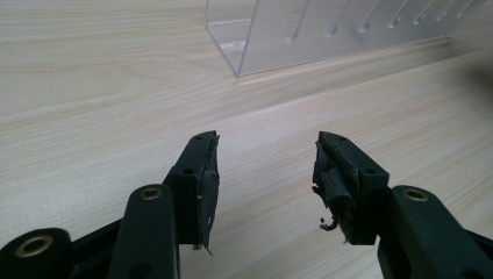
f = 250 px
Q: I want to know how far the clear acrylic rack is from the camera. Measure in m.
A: Estimated at 0.162 m.
